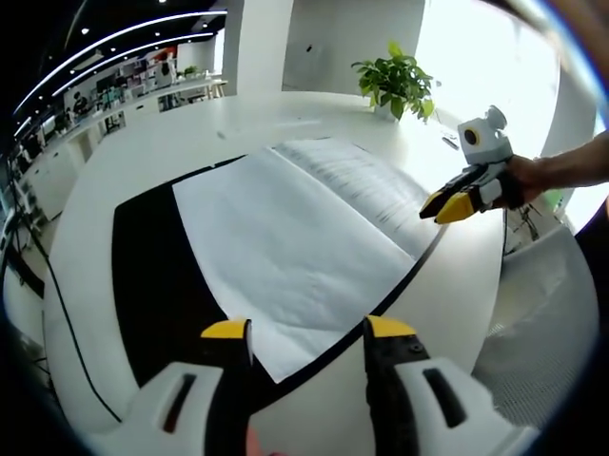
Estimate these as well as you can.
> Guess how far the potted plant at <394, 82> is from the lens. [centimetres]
I'd say 59.4 cm.
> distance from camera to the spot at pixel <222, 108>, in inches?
It's roughly 23.3 in from the lens.
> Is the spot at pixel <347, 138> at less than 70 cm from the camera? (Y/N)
Y
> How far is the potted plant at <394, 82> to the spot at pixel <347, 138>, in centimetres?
Approximately 46.5 cm.
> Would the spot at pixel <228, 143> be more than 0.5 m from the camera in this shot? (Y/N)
N
